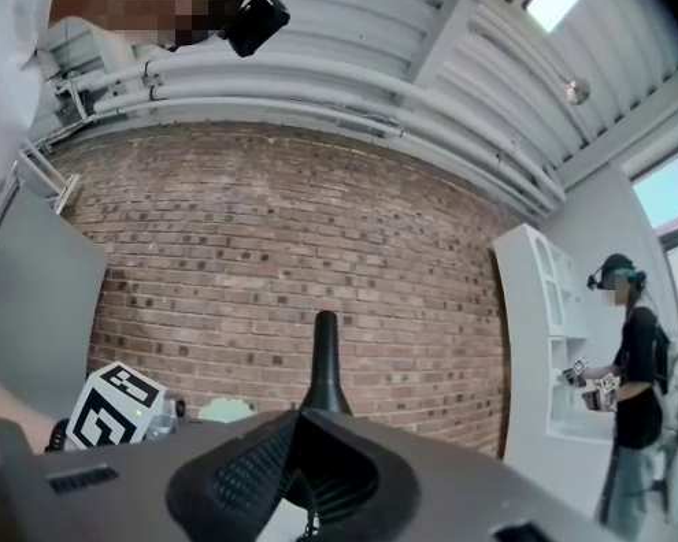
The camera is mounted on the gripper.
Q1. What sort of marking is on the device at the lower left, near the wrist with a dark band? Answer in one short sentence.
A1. It has a bold black-and-white pattern of blocky square shapes.

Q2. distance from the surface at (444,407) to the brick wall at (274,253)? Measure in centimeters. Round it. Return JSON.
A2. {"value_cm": 107}

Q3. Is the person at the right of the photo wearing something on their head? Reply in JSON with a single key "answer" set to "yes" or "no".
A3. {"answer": "yes"}

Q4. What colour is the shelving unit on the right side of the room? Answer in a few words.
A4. White

